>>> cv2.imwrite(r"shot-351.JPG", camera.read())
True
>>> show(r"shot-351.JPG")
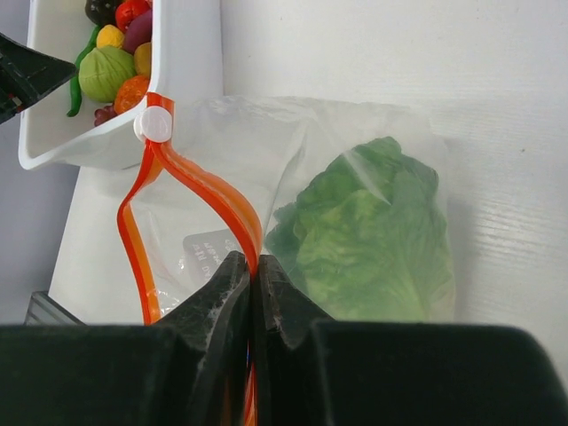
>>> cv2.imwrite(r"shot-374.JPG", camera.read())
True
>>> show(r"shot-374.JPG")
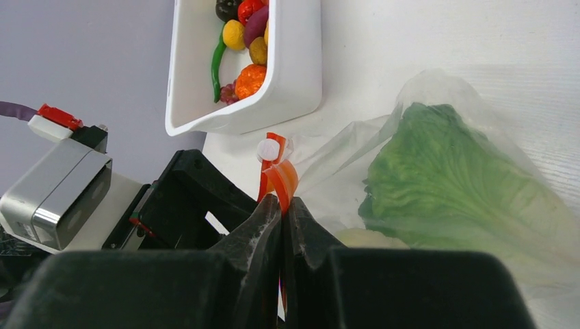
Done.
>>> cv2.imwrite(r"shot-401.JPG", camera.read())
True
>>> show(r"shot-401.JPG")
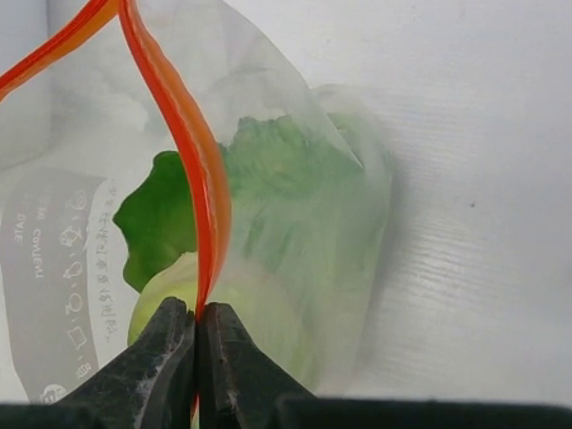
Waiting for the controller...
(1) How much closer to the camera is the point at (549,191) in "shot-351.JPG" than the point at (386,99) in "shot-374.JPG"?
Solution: 94 millimetres
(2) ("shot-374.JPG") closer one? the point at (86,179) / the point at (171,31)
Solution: The point at (86,179)
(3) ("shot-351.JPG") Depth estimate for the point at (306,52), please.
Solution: About 474 millimetres
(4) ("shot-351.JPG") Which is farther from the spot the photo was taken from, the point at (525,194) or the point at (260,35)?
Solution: The point at (260,35)
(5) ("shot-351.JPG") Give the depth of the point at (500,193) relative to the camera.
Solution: About 346 millimetres
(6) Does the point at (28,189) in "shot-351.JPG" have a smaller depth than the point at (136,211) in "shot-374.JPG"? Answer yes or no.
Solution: No
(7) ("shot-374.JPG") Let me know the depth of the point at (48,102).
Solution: About 566 millimetres
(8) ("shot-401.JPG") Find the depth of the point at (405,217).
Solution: About 383 millimetres
